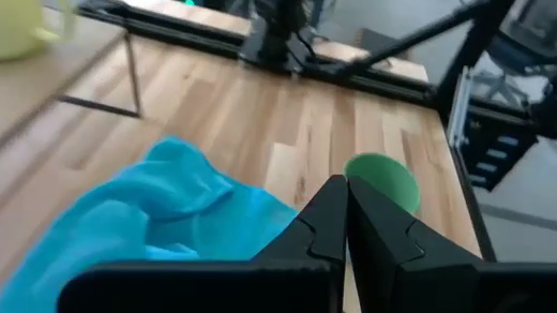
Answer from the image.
To slip past the blue cloth at pixel x=170, y=211 without contact, should the gripper travel along the left or right part of the frame?
[a] right
[b] left
=> [a] right
Scanning sideways across the image, starting from which edge, left or right, would the blue cloth at pixel x=170, y=211 turn up sooner?
[a] right
[b] left
=> [b] left
